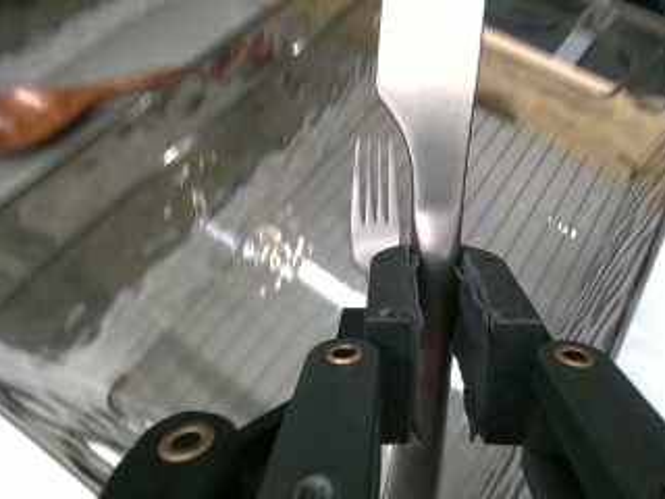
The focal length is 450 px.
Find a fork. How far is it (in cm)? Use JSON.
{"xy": [375, 192], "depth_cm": 23.9}
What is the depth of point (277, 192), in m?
0.228
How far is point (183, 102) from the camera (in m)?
0.176
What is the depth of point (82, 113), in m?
0.249
